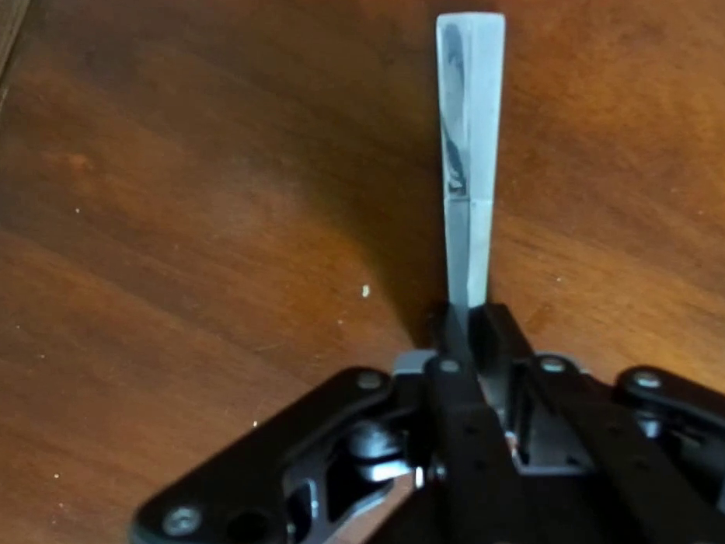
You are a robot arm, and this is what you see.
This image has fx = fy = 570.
Prompt: The spot at pixel (710, 276) — depth, in cm? Just the number.
Response: 17.1

Prompt: Is it the spot at pixel (234, 519) or the spot at pixel (90, 486) that's closer to the camera?
Response: spot at pixel (234, 519)

Prompt: Give me the depth of the wooden table at (192, 197). (in cm) Just the number.
Response: 16.5

Prompt: Find the depth of the fork at (472, 158). (in cm) Just the number.
Response: 15.8

Prompt: how far away is the spot at pixel (243, 398) from the camera in this shot
(in cm) Just the number.
Response: 17.5

Prompt: camera to the spot at pixel (476, 228) distance pls
(in cm) Just the number.
Response: 16.3

Prompt: Verify: the spot at pixel (447, 332) has smaller depth from the camera than the spot at pixel (627, 281). (Y/N)
Response: Y

